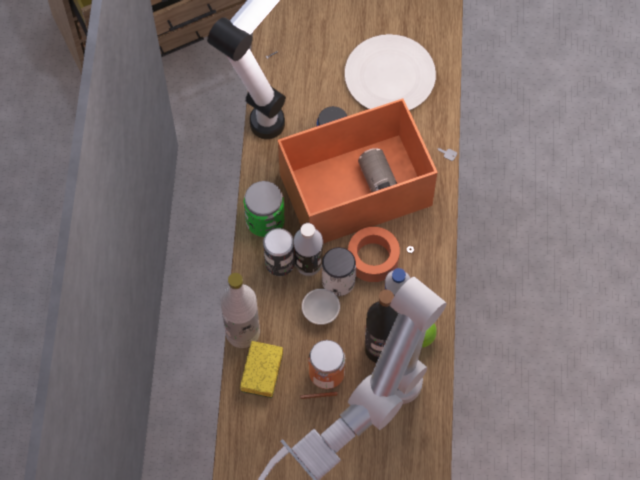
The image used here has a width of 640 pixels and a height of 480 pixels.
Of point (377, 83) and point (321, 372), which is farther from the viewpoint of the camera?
point (377, 83)

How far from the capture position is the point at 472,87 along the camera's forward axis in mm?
4651

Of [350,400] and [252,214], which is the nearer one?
[350,400]

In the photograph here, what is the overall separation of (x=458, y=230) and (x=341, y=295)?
113.9cm

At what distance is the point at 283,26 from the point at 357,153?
15.36 inches

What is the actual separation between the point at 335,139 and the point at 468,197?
1128mm

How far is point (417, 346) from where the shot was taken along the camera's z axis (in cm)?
305.3

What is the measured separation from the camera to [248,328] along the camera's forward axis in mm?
3242

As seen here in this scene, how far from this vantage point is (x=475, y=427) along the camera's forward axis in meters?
4.208

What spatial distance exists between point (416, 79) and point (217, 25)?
70.5cm

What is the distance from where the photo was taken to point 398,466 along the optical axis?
10.593 ft

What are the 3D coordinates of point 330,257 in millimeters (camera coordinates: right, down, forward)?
(23, 38, 3308)

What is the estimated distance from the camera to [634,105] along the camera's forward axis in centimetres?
462.2

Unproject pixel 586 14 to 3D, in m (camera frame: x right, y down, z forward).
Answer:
(0.836, -0.707, 4.756)

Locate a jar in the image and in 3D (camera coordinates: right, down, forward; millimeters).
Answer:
(376, 170), at (128, -158, 3445)

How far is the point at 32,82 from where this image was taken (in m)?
4.664

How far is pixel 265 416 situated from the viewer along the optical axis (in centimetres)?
327.5
